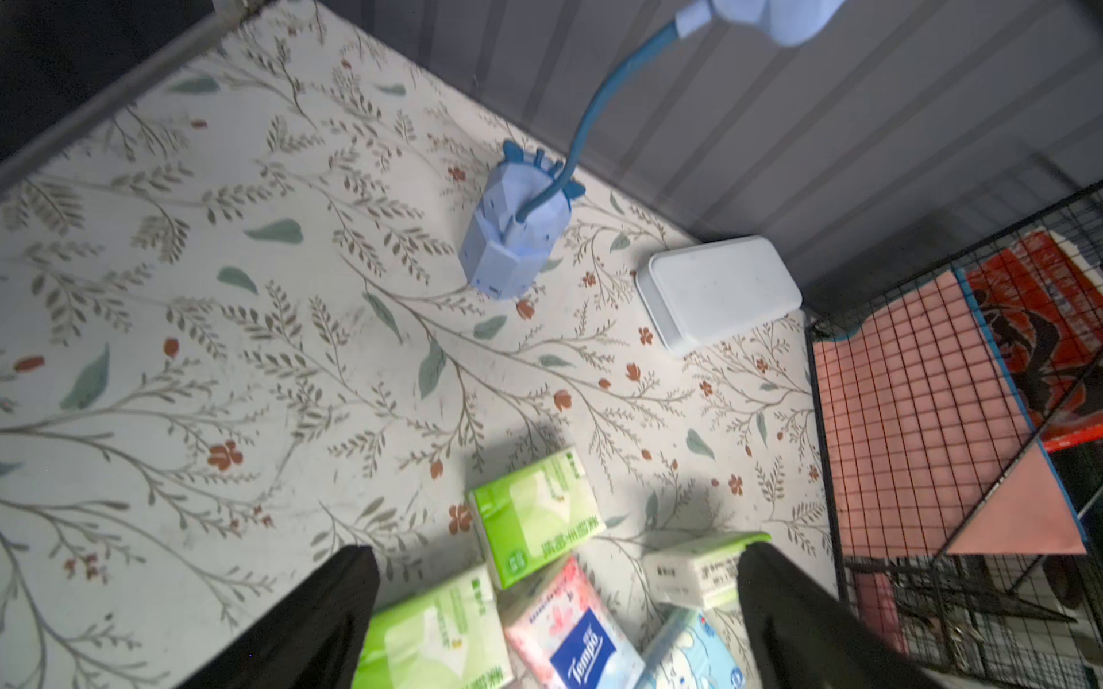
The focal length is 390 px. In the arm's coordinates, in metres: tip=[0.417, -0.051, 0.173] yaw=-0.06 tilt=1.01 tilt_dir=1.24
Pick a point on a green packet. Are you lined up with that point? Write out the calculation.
Green packet: at (537, 515)
Spot straight below the gripper: (443, 563)
Gap right in the image: about 0.047 m
Gap up in the image: about 0.023 m
Image right, in the arm's axes = (cos(yaw), sin(yaw)) = (cos(-0.06), sin(-0.06)) = (0.998, -0.060)
Image up, in the arm's axes = (-sin(yaw), cos(yaw)) = (0.060, 0.998)
Move = gap right * image right + gap up * image up = 0.047 * (0.998, -0.060) + 0.023 * (0.060, 0.998) = (0.048, 0.020) m
New position = tip + move = (0.417, -0.051) + (0.048, 0.020) = (0.465, -0.031) m
Distance to move = sqrt(0.048^2 + 0.020^2) = 0.052 m
Lined up (within 0.02 m)? 0.052 >= 0.02, so no
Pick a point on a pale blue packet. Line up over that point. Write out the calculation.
Pale blue packet: at (687, 658)
Spot straight below the gripper: (443, 563)
Gap right in the image: about 0.146 m
Gap up in the image: about -0.047 m
Image right, in the arm's axes = (cos(yaw), sin(yaw)) = (cos(-0.06), sin(-0.06)) = (0.998, -0.060)
Image up, in the arm's axes = (-sin(yaw), cos(yaw)) = (0.060, 0.998)
Move = gap right * image right + gap up * image up = 0.146 * (0.998, -0.060) + (-0.047) * (0.060, 0.998) = (0.143, -0.056) m
New position = tip + move = (0.417, -0.051) + (0.143, -0.056) = (0.560, -0.107) m
Distance to move = sqrt(0.143^2 + (-0.056)^2) = 0.154 m
Lined up before moving (within 0.02 m)? 0.154 >= 0.02, so no
